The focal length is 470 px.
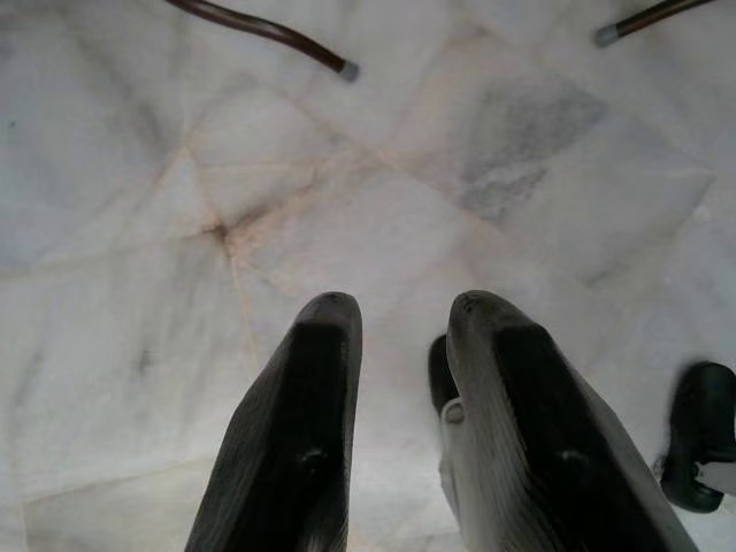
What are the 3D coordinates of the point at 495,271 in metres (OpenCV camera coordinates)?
(0.177, -0.005, 0.673)

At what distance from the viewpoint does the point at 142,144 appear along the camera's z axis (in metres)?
0.729

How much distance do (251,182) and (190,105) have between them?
6.52 inches

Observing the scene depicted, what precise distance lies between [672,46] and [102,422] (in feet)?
3.395

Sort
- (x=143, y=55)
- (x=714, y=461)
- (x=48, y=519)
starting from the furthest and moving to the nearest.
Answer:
(x=143, y=55), (x=48, y=519), (x=714, y=461)

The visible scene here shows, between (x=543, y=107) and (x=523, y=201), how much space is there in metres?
0.148

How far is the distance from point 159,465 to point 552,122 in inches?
30.11

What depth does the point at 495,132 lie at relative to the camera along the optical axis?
69.2cm

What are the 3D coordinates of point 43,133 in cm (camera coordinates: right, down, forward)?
(-56.2, -24.2, 79.1)

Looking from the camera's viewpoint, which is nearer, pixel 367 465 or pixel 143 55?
pixel 367 465

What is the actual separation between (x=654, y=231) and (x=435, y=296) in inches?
13.02

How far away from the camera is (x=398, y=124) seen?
699 millimetres

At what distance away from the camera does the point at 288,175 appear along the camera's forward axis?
2.289 feet

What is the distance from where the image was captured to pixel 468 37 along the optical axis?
709mm

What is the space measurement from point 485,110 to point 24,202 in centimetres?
74.3

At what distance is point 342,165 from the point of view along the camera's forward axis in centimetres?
69.6

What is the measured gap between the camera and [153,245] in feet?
2.291

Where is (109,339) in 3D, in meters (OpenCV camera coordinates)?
(-0.389, 0.095, 0.688)

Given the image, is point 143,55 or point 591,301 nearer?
point 591,301

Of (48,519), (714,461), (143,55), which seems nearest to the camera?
(714,461)

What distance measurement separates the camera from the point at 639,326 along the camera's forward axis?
0.657 meters

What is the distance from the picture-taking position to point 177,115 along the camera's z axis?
0.728 meters
